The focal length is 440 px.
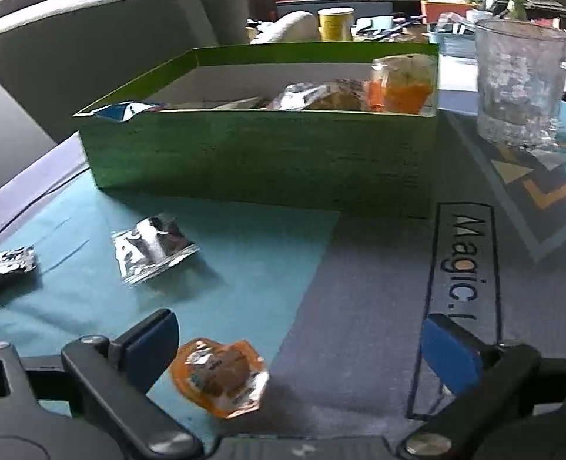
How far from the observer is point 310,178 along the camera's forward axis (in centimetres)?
27.3

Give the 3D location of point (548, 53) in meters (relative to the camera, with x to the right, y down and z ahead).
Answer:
(0.198, -0.131, 0.264)

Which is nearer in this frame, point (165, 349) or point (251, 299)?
point (165, 349)

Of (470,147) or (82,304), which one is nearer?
(82,304)

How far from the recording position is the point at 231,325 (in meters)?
0.210

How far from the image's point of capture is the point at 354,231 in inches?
10.26

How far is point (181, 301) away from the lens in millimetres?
228

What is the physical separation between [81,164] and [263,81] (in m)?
0.212

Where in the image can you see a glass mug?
(522, 86)

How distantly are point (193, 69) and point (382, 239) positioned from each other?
1.077 ft

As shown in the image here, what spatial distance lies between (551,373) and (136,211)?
0.292 metres

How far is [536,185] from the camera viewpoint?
277 millimetres

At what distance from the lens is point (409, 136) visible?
0.233 metres

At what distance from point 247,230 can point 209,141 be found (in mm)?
64

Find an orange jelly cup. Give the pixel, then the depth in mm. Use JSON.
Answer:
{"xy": [222, 374], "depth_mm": 164}

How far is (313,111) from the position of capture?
0.245 metres

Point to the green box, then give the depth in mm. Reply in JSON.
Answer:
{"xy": [260, 151], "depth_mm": 273}

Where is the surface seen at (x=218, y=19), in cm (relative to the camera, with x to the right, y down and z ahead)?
(-11.9, -37.9, 71.7)

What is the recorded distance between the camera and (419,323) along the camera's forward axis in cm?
19.5

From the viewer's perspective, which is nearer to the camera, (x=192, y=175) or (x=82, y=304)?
(x=82, y=304)
